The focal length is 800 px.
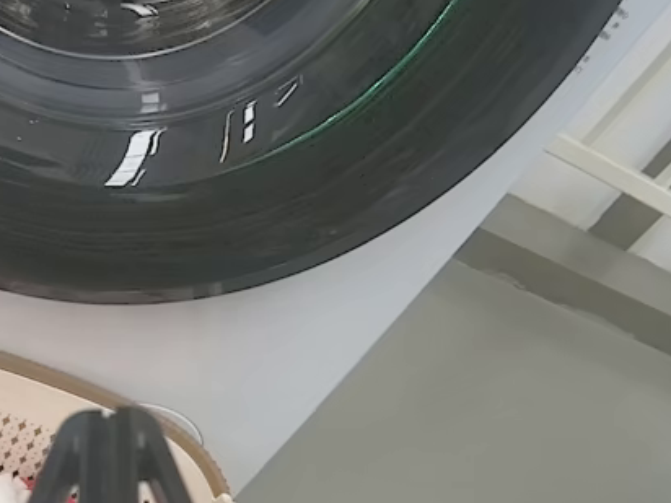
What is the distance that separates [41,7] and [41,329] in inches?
8.58

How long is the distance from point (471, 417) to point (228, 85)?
0.865 meters

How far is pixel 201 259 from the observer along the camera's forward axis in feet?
1.566

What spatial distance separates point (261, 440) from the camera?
64.3 centimetres

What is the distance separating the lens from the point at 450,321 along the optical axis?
147.3cm

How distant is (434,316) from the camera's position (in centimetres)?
145.4

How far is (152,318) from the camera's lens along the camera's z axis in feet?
1.818

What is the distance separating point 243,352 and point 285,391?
5.4cm

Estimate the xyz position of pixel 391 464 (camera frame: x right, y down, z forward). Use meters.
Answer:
(0.072, 0.268, 1.027)

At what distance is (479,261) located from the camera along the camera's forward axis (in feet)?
5.584

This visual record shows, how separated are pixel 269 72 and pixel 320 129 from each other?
56 millimetres

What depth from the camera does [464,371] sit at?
134.8cm

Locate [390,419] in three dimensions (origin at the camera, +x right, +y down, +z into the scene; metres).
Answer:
(0.074, 0.226, 1.108)

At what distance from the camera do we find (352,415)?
1.061m

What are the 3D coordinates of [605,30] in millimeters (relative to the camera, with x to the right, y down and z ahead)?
(140, -117, 498)

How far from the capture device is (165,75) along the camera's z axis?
1.620ft

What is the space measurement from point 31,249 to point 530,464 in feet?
3.129

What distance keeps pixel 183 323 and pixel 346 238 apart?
14.4cm
